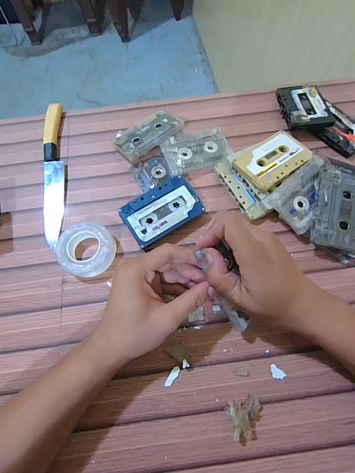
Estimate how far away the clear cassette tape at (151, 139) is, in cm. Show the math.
Edges: (122, 155), (176, 117)
Real size across the view ≈ 10.3 cm
Apparent size = √((176 - 122)² + (155 - 117)²) = 66 px
Focal length ≈ 240 px
Distance = focal length × real size / apparent size = 240 × 10.3 / 66 = 37.5 cm
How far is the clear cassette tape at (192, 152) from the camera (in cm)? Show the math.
Edges: (164, 159), (226, 140)
Real size across the view ≈ 9.8 cm
Apparent size = √((226 - 164)² + (159 - 140)²) = 65 px
Distance = focal length × real size / apparent size = 240 × 9.8 / 65 = 36.2 cm
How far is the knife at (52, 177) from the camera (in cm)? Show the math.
Edges: (54, 103), (54, 251)
Real size across the view ≈ 22.5 cm
Apparent size = 251 - 103 = 148 px
Distance = focal length × real size / apparent size = 240 × 22.5 / 148 = 36.5 cm
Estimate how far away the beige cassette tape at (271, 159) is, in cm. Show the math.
Edges: (244, 178), (294, 138)
Real size across the view ≈ 8.9 cm
Apparent size = √((294 - 244)² + (178 - 138)²) = 64 px
Distance = focal length × real size / apparent size = 240 × 8.9 / 64 = 33.4 cm
